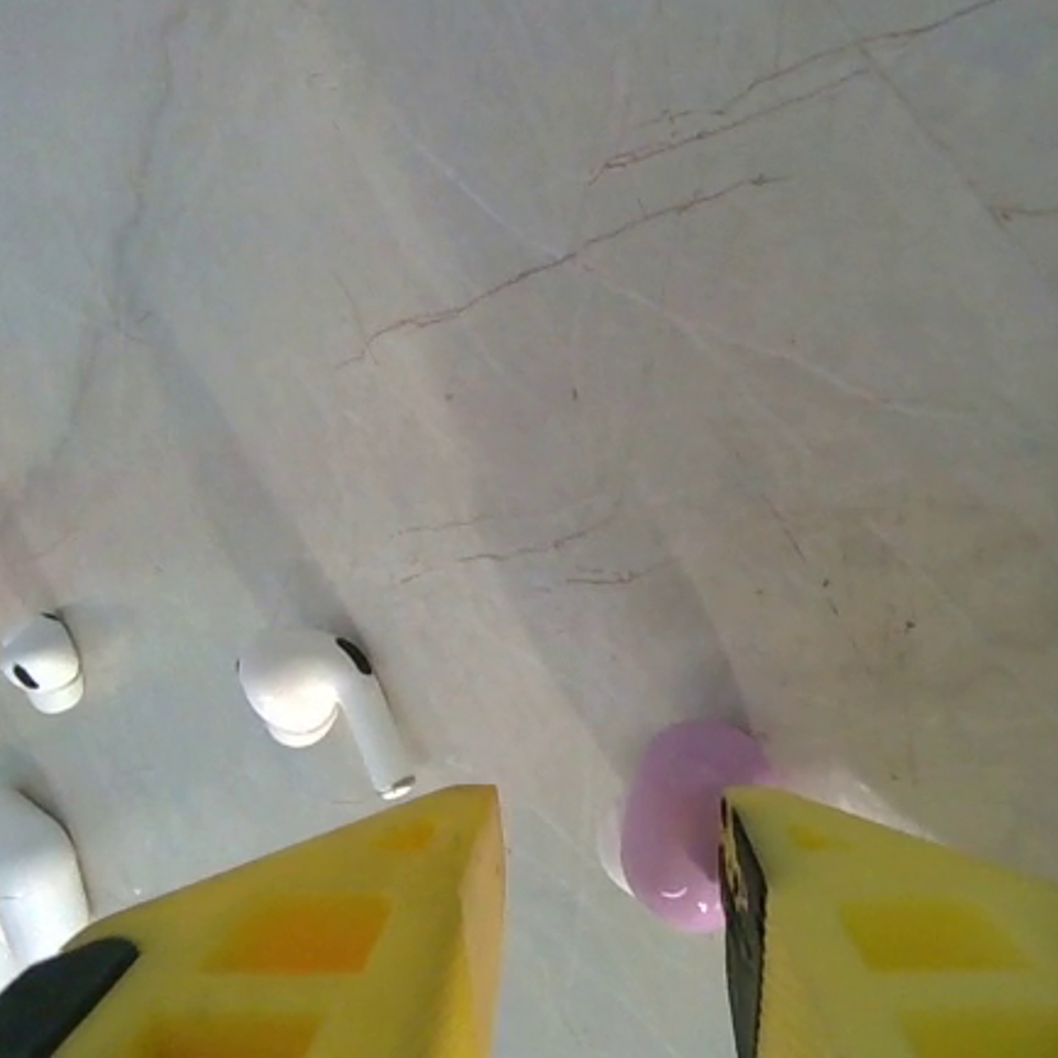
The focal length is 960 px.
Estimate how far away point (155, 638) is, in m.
0.201
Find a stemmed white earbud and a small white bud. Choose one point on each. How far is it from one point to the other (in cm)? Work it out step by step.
Stemmed white earbud: at (326, 704), depth ≈ 14.8 cm
Small white bud: at (37, 663), depth ≈ 22.0 cm
Difference across the image ≈ 8.8 cm
Depth difference = 22.0 - 14.8 = 7.2 cm
Distance = sqrt(difference across the image^2 + depth difference^2) = sqrt(8.8^2 + 7.2^2) = 11.4 cm
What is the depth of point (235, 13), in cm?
13.2
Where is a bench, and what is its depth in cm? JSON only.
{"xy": [924, 252], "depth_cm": 8.1}
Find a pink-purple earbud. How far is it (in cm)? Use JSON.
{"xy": [678, 827], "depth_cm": 10.2}
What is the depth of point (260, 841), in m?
0.192
